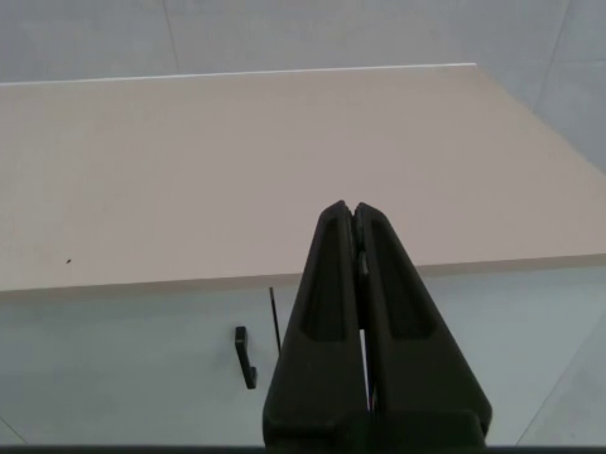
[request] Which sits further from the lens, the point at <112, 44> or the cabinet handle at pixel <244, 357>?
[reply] The point at <112, 44>
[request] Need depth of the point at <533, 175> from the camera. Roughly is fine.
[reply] Roughly 0.52 m
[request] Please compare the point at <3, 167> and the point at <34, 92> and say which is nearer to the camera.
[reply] The point at <3, 167>
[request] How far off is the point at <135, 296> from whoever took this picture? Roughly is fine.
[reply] Roughly 0.42 m
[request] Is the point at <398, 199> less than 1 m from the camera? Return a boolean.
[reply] True
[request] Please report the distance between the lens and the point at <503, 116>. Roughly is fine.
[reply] Roughly 0.66 m
